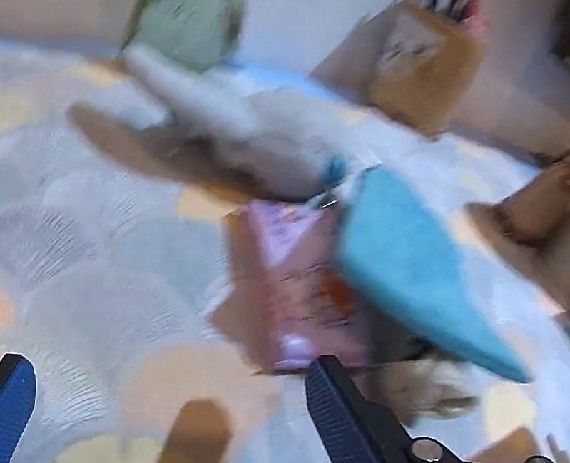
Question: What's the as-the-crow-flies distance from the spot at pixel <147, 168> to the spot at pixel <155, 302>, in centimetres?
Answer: 8.3 cm

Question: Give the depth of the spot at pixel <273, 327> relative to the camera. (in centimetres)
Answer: 16.0 cm

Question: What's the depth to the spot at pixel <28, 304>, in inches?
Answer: 5.2 in

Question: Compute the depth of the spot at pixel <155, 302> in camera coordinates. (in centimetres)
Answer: 15.8 cm

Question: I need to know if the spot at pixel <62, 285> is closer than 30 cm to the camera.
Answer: yes

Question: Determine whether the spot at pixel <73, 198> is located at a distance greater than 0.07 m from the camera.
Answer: yes

